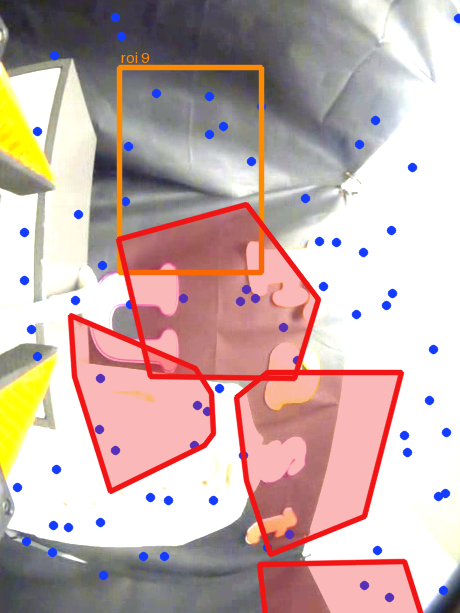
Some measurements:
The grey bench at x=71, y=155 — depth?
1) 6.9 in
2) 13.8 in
2)
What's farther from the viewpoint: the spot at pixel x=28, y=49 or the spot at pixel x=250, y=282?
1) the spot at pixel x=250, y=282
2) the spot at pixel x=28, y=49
1)
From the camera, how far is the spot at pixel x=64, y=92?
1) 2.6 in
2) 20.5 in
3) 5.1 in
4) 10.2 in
4)
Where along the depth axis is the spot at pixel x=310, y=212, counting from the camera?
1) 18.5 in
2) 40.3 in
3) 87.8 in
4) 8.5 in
2)
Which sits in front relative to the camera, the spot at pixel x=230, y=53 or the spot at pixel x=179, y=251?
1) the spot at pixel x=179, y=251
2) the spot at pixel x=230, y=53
2)
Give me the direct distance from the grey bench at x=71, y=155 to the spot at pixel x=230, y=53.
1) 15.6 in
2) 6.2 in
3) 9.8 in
1)
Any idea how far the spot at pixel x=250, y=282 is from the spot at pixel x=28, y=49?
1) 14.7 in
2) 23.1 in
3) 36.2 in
3)
